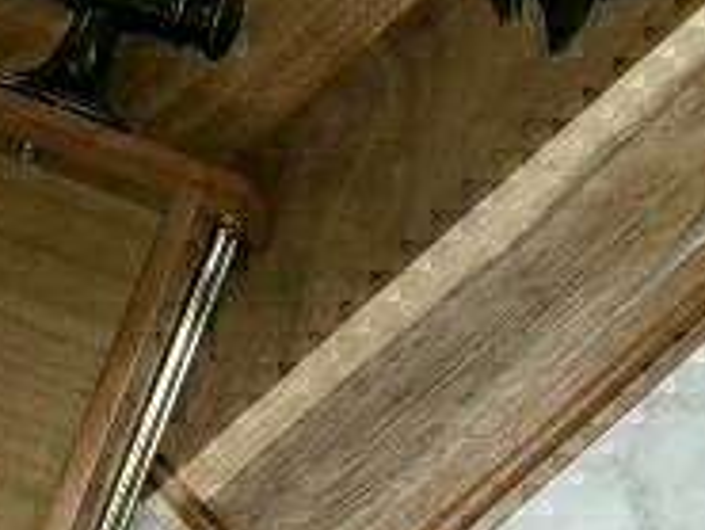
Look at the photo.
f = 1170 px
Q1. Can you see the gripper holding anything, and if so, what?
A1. Nothing that can be seen

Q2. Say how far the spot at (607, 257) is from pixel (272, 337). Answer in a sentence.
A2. The distance separating the spot at (607, 257) and pixel (272, 337) is roughly 12.6 centimetres.

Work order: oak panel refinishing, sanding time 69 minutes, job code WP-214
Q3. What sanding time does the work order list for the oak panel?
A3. The work order lists a sanding time of 69 minutes.

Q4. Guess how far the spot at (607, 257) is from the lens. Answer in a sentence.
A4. In camera coordinates, the spot at (607, 257) has a depth of 43.4 centimetres.

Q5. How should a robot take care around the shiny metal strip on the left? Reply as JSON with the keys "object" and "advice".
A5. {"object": "shiny metal strip", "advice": "Avoid knocking or pulling on it, and move slowly near it so it isn't bent or scratched."}

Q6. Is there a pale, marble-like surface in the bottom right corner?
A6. Yes, a pale, marble-like surface shows in the bottom right corner.

